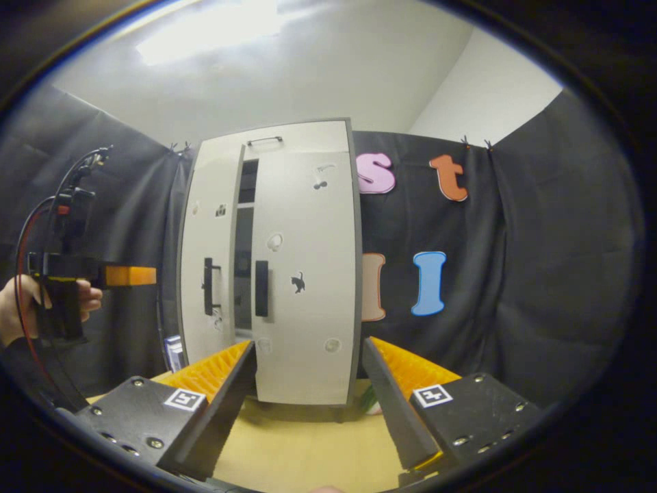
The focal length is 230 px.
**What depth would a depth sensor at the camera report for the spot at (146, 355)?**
I'd estimate 68.3cm.

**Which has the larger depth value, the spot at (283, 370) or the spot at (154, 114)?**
I think the spot at (154, 114).

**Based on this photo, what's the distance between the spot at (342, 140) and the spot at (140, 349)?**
About 136.3cm, straight-line.

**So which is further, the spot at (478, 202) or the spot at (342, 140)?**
The spot at (478, 202), it's more distant.

